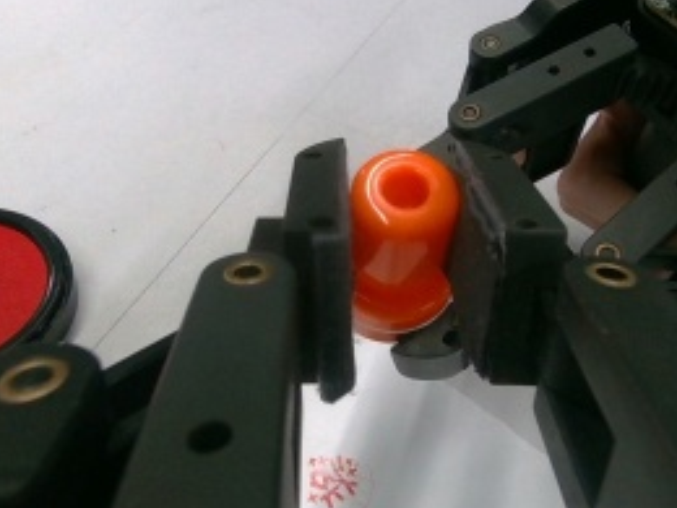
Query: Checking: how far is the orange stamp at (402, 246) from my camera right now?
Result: From where the picture was taken, the orange stamp at (402, 246) is about 3.8 in away.
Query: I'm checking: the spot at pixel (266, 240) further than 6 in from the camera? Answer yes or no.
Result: No
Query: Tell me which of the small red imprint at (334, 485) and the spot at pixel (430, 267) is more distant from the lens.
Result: Of the two, the small red imprint at (334, 485) and the spot at pixel (430, 267), the farther is the small red imprint at (334, 485).
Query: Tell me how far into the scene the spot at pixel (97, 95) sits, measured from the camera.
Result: The range from the camera to the spot at pixel (97, 95) is 10.2 in.
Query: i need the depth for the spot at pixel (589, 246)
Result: From the viewpoint of this photo, the spot at pixel (589, 246) is 4.5 in away.
